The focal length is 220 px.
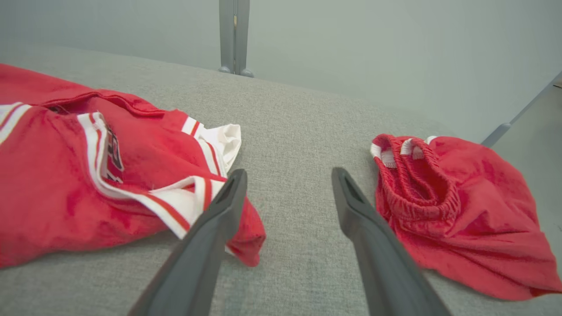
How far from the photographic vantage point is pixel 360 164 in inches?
9.57

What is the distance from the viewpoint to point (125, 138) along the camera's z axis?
15.3cm

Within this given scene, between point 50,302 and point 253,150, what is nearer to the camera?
point 50,302

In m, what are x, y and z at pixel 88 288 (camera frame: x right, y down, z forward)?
(-0.117, 0.080, 0.126)

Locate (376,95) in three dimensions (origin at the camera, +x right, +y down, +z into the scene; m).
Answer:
(0.309, -0.199, 0.691)

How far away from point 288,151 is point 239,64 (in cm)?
51.0

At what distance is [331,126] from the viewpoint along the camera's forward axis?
0.940 ft

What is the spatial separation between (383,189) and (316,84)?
0.542 meters

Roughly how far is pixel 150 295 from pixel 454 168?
0.260 metres

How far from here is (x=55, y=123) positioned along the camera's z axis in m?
0.156

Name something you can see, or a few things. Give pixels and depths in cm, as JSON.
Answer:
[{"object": "elastic waistband", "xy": [447, 211], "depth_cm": 15.3}, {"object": "garment", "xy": [87, 175], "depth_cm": 13.6}]

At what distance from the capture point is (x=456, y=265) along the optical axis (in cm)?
16.5

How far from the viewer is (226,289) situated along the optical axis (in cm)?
14.0

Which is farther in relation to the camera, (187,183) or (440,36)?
(440,36)

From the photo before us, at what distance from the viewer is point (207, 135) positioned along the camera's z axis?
198 mm

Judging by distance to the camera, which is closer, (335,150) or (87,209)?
(87,209)

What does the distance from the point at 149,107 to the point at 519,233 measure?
355mm

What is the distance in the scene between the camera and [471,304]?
0.526 feet
